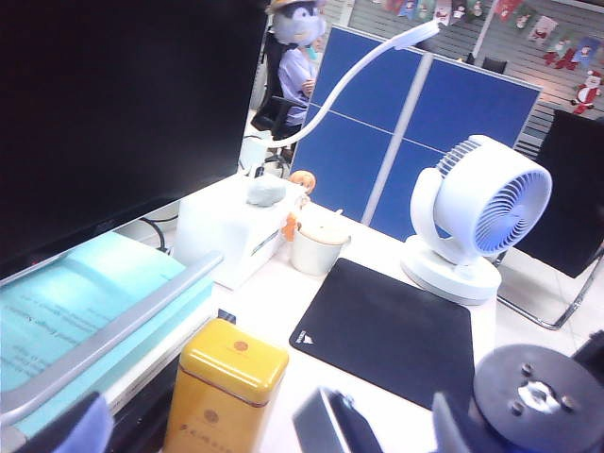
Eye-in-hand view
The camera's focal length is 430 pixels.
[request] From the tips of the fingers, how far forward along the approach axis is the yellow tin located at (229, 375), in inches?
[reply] 7.2 inches
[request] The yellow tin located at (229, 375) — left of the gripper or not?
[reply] yes
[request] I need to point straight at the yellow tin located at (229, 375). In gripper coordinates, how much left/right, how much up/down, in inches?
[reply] left: 2.3 inches / down: 7.7 inches
